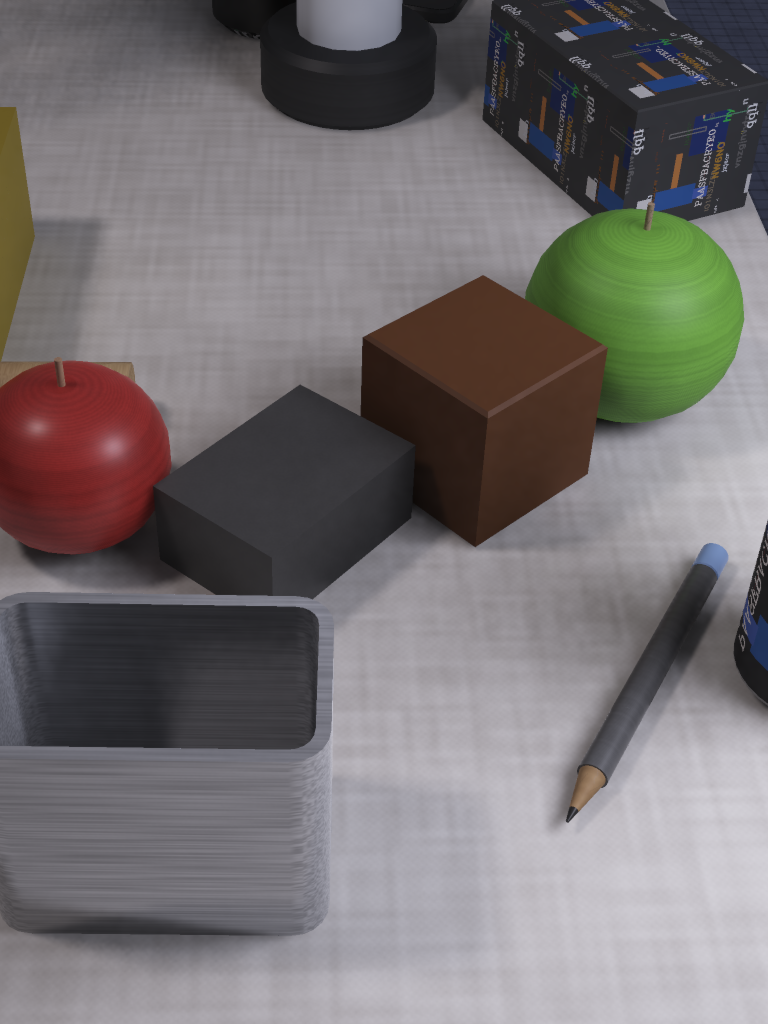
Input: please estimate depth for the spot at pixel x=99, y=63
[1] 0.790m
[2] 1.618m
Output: 1
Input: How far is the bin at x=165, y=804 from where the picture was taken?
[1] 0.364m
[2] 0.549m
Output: 1
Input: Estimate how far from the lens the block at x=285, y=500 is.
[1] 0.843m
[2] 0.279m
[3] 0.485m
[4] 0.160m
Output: 3
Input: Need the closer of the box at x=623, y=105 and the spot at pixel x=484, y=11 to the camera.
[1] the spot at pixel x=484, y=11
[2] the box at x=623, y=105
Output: 2
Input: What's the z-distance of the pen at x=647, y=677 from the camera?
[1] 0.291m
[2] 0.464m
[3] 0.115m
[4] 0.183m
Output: 2
